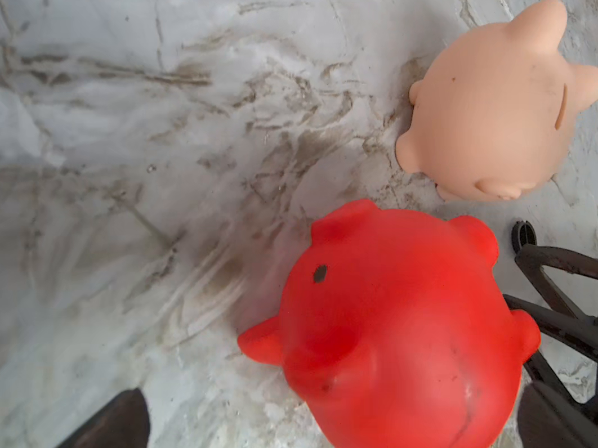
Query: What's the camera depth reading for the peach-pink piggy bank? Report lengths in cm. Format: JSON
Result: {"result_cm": 22.2}
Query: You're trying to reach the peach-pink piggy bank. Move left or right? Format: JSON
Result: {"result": "right"}
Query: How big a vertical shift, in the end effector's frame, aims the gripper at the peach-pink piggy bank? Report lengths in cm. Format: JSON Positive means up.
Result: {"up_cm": 3.4}
